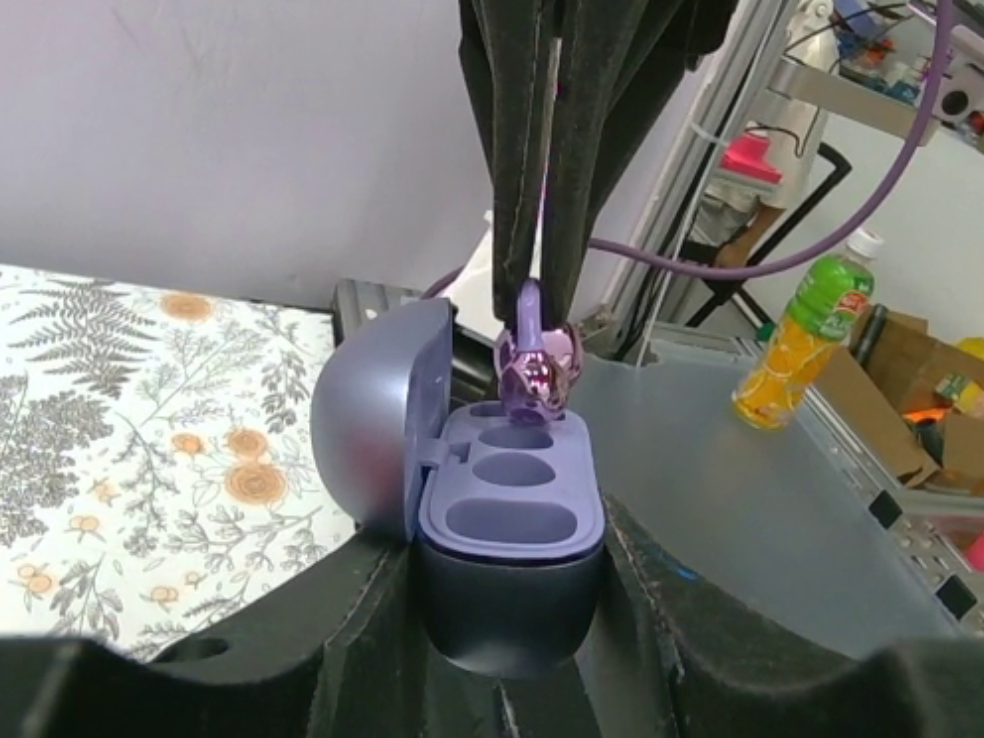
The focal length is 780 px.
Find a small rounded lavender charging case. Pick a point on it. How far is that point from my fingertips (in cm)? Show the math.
Where the fingertips would meet: pixel (510, 502), depth ≈ 14.9 cm
Small rounded lavender charging case: pixel (496, 504), depth ≈ 11.3 cm
Forward = object depth - fingertip depth = 11.3 - 14.9 = -3.6 cm
Right of the fingertips ≈ -0.2 cm
Down from the fingertips ≈ -0.4 cm
Distance = √(forward² + right² + down²) = √((-3.6)² + (-0.2)² + (-0.4)²) = 3.6 cm
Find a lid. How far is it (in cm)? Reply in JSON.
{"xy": [861, 243], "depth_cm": 71.9}
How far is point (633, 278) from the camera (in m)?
0.811
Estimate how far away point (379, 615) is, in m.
0.085
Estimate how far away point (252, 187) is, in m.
0.677
